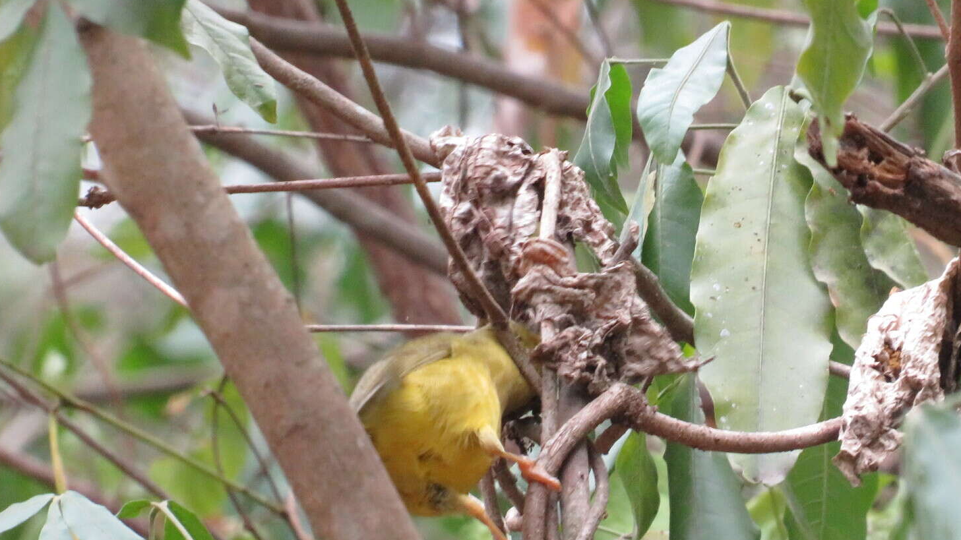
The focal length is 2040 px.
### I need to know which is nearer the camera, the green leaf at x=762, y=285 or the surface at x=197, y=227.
The surface at x=197, y=227.

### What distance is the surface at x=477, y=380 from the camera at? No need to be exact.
594 mm.

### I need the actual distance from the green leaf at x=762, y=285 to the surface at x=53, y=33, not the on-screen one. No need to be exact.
192 mm.

